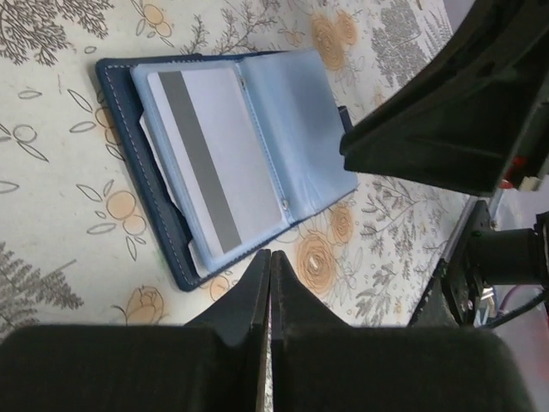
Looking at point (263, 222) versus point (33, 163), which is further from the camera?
point (263, 222)

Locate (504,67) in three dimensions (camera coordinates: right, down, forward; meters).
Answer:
(0.099, -0.060, 0.157)

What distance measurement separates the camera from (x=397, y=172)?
20.4 cm

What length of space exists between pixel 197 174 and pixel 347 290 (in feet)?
0.47

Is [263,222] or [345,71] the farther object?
[345,71]

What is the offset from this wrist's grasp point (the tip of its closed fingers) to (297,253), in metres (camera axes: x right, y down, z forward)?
(0.015, 0.008, 0.074)

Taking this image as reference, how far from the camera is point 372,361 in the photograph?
0.03 m

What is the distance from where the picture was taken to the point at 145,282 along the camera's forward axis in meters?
0.15

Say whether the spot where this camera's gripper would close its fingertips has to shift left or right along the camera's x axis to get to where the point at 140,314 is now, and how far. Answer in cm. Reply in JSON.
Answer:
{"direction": "left", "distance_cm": 5.3}

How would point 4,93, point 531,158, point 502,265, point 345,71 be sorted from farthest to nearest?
point 502,265, point 345,71, point 531,158, point 4,93

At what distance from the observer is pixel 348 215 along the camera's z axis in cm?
27.0

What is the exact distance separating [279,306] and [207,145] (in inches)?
4.16

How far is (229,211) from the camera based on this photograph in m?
0.18

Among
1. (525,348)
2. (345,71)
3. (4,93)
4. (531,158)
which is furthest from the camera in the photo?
(525,348)

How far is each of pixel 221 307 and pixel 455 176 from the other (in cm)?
16.3

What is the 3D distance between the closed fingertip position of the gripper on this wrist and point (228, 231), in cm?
3.5

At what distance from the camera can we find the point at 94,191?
0.472ft

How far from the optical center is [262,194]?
0.643ft

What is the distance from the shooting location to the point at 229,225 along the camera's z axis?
0.18 m

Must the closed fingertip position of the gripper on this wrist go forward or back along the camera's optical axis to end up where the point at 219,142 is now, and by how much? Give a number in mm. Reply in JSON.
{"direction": "forward", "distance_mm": 29}

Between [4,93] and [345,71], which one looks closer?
[4,93]

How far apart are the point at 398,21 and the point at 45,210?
0.40 meters

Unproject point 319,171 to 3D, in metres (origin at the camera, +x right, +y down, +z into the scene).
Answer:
(0.028, -0.021, 0.228)

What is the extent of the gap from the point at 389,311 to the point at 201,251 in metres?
0.19

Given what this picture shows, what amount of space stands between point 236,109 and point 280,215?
61 mm

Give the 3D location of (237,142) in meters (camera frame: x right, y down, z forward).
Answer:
(-0.019, -0.032, 0.188)

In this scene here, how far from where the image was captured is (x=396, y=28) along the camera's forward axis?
15.54 inches
